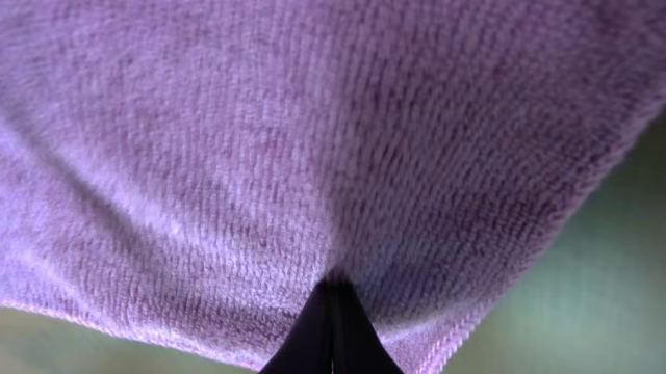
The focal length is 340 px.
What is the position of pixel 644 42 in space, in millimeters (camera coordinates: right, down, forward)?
(59, -27, 63)

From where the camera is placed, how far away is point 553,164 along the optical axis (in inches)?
2.95

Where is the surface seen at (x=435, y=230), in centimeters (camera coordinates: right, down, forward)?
(2.7, 1.1, 8.6)

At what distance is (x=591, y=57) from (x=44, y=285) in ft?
0.563

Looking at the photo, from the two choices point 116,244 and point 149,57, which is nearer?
point 149,57

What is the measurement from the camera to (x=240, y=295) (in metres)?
0.105

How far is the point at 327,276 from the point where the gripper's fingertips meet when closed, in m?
0.009

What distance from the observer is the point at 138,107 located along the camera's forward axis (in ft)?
0.298

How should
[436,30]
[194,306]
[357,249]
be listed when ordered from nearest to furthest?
[436,30], [357,249], [194,306]

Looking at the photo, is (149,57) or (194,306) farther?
(194,306)

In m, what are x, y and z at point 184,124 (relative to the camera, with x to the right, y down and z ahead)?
(-0.039, -0.016, 0.090)

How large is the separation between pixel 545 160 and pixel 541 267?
0.029 metres

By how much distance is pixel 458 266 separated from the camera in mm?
88

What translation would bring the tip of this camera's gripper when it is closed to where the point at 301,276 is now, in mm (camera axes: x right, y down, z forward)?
(-8, -8, 3)

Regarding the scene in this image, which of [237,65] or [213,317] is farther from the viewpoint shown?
[213,317]

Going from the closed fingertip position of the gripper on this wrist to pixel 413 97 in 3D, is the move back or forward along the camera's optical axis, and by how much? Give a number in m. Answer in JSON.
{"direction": "back", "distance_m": 0.020}

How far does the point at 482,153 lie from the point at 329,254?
0.154ft

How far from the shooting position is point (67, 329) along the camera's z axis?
0.127 meters

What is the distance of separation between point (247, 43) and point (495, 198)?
0.070m

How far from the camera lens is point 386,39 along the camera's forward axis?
0.234ft

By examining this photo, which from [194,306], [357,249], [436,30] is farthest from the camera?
[194,306]

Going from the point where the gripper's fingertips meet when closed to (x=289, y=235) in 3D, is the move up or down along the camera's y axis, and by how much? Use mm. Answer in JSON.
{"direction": "up", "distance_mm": 21}

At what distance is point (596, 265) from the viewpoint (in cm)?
8.2

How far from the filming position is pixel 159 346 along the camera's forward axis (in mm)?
126

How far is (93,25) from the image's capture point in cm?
8.4

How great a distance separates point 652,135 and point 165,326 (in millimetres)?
143

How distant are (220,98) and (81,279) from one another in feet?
0.273
